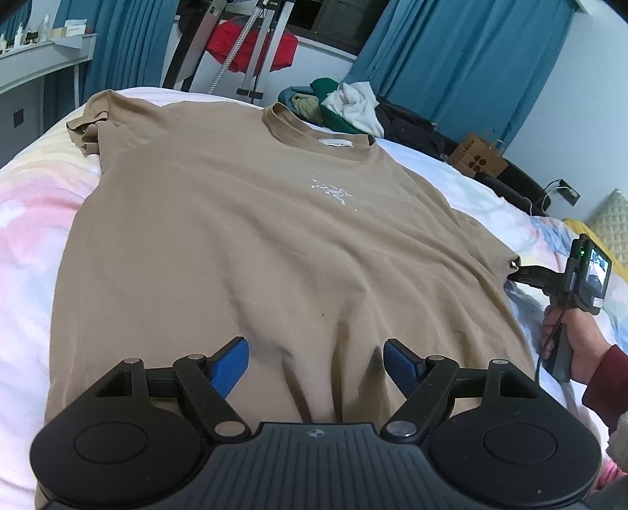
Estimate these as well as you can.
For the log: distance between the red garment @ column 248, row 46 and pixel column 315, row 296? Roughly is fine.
125 centimeters
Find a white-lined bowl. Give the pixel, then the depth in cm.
white-lined bowl not found
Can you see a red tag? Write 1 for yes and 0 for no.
0
